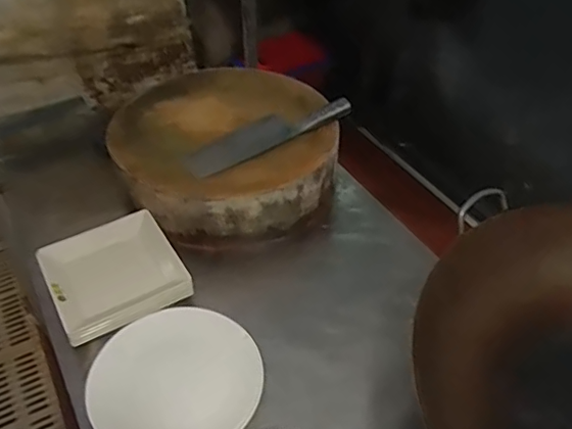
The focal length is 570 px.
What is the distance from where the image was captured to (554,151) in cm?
188.9

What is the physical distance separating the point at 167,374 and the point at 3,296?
1.576 m

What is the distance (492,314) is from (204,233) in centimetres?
46.6

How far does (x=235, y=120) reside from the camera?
1.074 meters

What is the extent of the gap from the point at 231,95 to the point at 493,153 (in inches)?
48.55

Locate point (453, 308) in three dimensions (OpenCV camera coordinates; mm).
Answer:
(210, 119, 718)

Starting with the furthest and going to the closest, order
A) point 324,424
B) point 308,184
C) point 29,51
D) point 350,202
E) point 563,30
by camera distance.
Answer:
point 563,30 > point 29,51 > point 350,202 > point 308,184 > point 324,424

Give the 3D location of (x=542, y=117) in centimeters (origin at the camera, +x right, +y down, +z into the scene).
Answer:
(84.2, -31.6, 186.8)

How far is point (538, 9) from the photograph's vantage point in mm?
1694

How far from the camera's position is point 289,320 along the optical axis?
32.90 inches

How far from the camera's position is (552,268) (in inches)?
30.75

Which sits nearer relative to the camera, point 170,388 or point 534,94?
point 170,388

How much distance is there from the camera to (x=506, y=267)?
30.03 inches

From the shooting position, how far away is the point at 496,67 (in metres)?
1.865

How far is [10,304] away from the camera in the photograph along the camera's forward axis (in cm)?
205.6

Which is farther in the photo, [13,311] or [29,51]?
[13,311]

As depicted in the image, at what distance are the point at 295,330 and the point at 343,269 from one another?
0.143 metres

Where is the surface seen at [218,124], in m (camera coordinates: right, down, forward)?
(-0.126, -0.167, 1.055)

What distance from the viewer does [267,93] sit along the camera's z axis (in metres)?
1.088

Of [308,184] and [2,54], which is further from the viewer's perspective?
[2,54]

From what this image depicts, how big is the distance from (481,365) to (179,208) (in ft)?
1.730

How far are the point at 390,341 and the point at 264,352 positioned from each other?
17.8 cm

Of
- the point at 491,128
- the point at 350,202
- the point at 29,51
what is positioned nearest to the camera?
the point at 350,202
